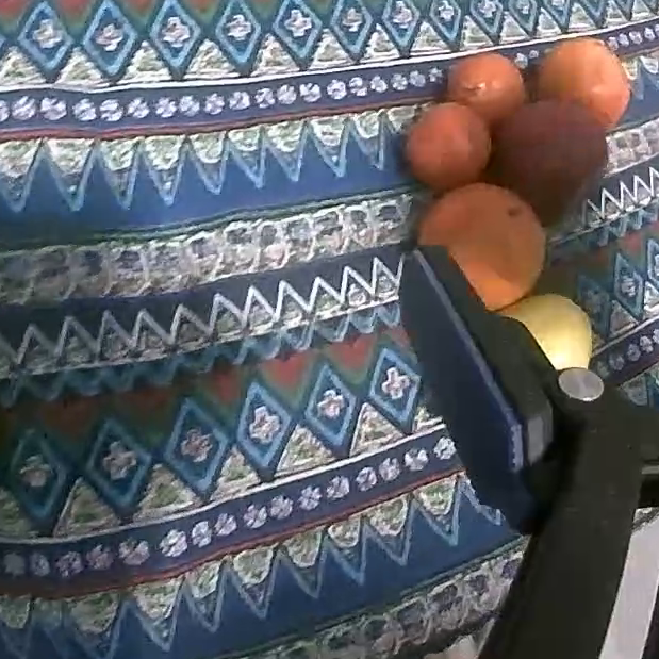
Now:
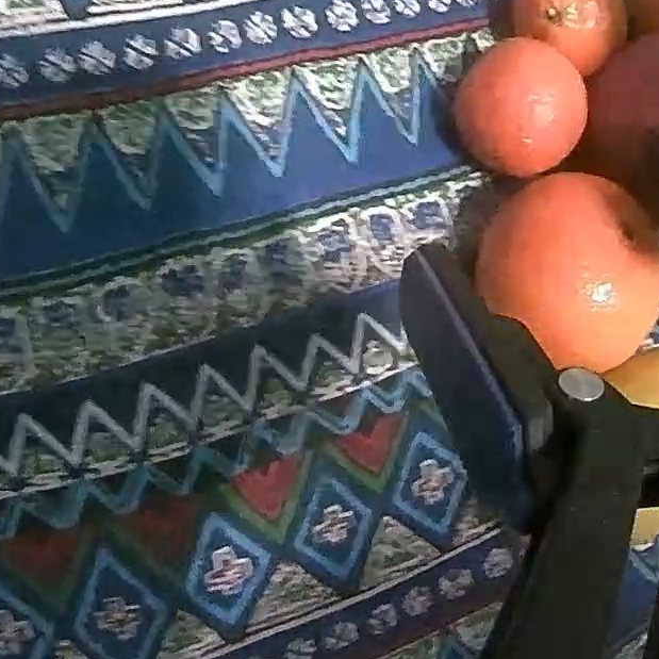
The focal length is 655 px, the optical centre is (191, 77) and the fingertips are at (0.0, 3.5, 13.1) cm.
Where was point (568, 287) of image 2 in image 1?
[478, 257]
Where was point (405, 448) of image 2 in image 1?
[375, 359]
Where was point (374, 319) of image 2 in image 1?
[354, 272]
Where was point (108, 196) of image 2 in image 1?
[194, 185]
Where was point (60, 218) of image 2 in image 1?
[166, 196]
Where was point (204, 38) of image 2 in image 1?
[253, 98]
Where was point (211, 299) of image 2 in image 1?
[255, 248]
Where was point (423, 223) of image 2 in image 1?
[385, 217]
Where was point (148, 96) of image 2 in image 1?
[219, 130]
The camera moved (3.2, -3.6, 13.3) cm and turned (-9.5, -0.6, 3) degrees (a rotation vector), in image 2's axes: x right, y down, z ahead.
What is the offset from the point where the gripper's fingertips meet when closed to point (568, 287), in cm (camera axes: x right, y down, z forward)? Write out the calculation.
Match in image 1: (478, 257)
Lens distortion: too large to triangulate
Estimated depth ≈ 15.5 cm
Right of the camera ≈ 10.6 cm
Down from the camera ≈ 5.9 cm
Offset = (right, down, depth) - fingertips = (10.6, 5.9, 15.5) - (0.0, 3.5, 13.1) = (10.6, 2.4, 2.4) cm
Between the fingers? no
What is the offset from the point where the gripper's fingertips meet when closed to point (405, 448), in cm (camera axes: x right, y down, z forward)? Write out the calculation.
Match in image 1: (375, 359)
Lens distortion: too large to triangulate
Estimated depth ≈ 17.8 cm
Right of the camera ≈ 6.9 cm
Down from the camera ≈ 12.0 cm
Offset = (right, down, depth) - fingertips = (6.9, 12.0, 17.8) - (0.0, 3.5, 13.1) = (6.9, 8.5, 4.7) cm
Between the fingers? no
